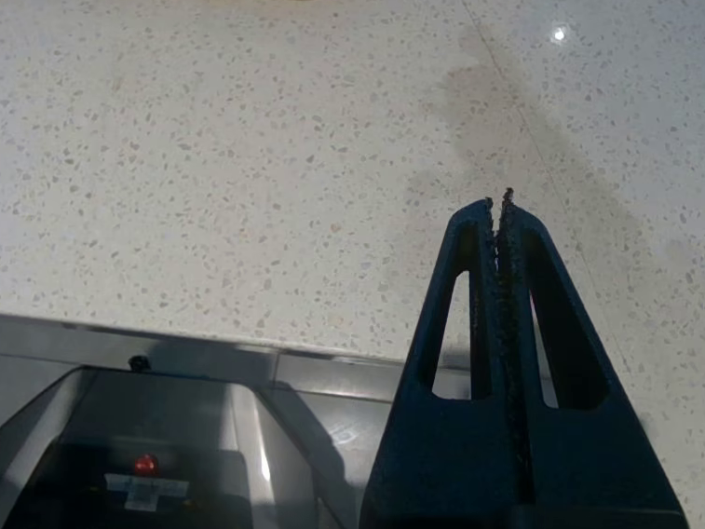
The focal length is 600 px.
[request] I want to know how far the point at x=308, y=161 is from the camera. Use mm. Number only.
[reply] 313
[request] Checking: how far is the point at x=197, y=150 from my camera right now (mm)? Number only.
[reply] 317
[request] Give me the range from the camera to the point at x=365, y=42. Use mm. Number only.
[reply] 329
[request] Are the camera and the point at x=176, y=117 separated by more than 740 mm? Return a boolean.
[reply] False
